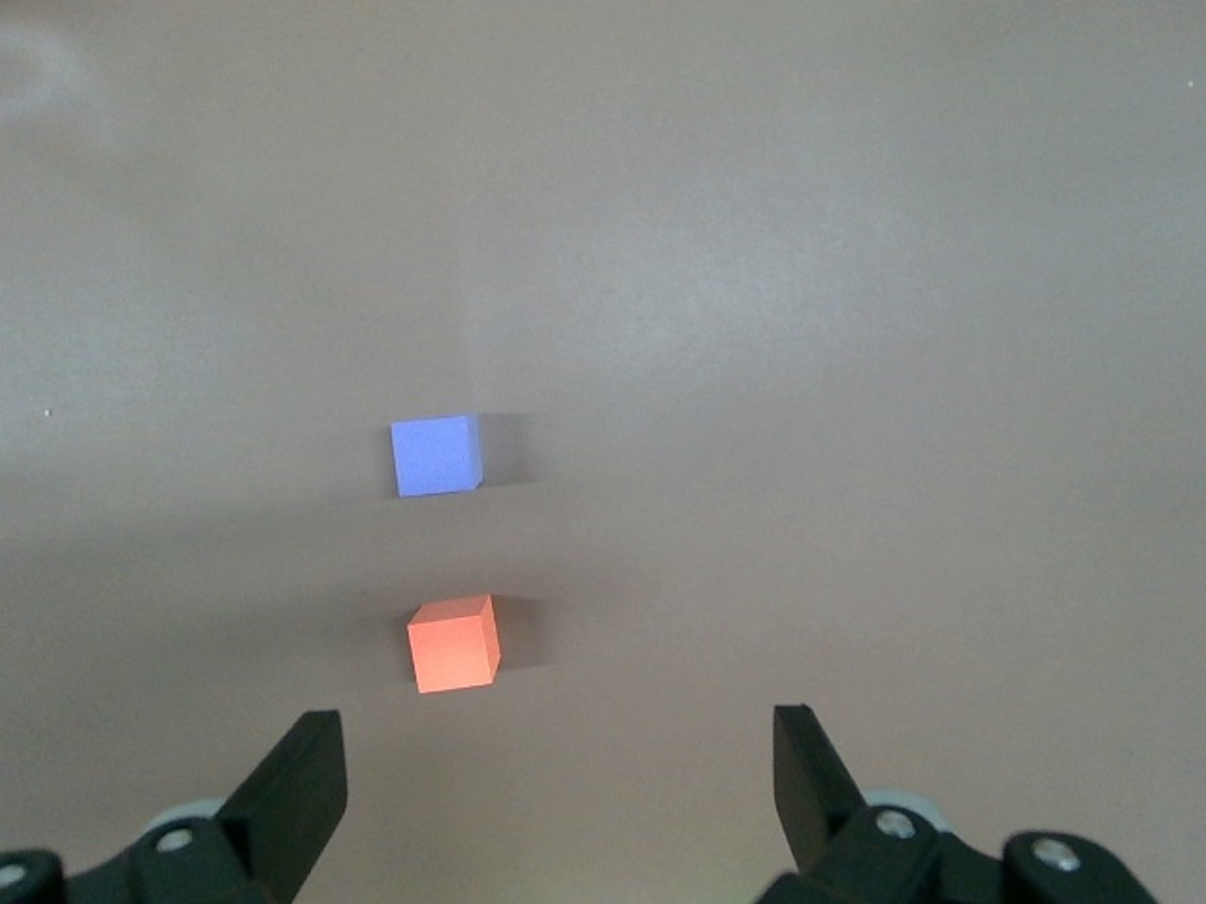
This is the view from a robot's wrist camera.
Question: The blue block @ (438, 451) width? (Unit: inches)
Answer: 2.6in

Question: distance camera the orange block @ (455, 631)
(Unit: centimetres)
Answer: 60.1cm

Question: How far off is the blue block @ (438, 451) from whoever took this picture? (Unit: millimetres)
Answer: 577mm

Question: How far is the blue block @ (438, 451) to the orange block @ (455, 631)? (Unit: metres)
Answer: 0.151m

